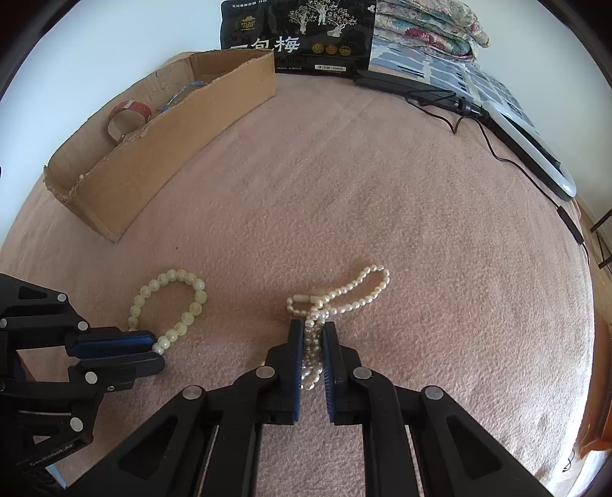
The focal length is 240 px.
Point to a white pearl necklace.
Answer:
[344,296]

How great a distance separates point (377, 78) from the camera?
235 millimetres

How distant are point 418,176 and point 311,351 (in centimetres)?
16.5

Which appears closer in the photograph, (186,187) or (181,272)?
(181,272)

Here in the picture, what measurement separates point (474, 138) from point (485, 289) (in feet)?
0.75

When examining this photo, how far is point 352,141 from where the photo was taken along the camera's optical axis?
19.2 centimetres

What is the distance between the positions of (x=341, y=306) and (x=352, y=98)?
0.26 m

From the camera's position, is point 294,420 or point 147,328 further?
point 147,328

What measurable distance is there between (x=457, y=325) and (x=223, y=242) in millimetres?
158

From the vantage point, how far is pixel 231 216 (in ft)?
0.50

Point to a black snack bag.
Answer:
(298, 34)

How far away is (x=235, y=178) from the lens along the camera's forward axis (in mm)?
168

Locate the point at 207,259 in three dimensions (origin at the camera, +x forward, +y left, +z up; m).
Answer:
(0.139, 0.063, 0.004)

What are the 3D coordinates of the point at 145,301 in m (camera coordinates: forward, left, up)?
(0.126, 0.106, -0.023)

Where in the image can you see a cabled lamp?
[527,149]

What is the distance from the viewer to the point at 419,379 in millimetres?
111

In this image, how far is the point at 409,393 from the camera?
71 millimetres

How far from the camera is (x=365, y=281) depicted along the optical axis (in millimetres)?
134

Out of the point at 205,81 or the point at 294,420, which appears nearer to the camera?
the point at 294,420

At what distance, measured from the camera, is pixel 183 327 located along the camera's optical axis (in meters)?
0.12
